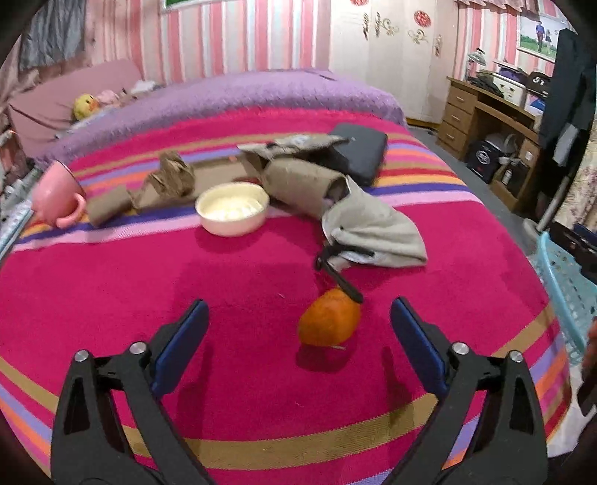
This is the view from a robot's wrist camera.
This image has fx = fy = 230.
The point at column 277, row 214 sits 0.197 metres from the camera.
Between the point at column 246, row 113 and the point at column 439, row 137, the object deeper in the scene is the point at column 439, row 137.
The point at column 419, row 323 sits 0.083 metres from the camera.
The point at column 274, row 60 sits 2.109 metres from the camera.
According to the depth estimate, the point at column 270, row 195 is 0.190 metres from the camera.
